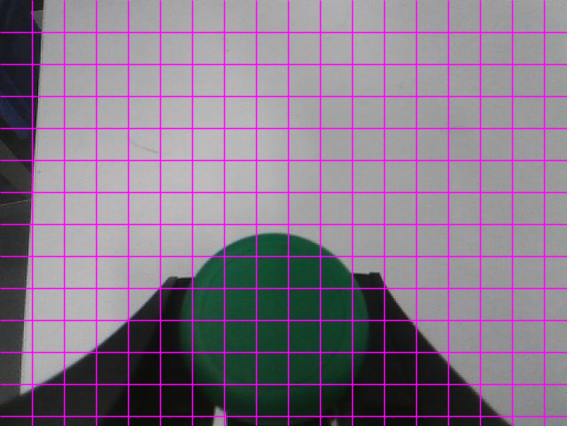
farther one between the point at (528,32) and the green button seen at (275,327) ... the point at (528,32)
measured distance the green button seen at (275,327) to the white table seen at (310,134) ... 135 mm
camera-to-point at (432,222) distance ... 184 mm
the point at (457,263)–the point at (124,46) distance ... 192 mm
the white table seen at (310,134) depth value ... 205 mm
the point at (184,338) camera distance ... 81 mm
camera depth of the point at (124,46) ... 231 mm
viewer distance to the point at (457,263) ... 176 mm
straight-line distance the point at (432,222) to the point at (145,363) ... 140 mm
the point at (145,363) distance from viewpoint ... 78 mm
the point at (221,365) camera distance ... 77 mm
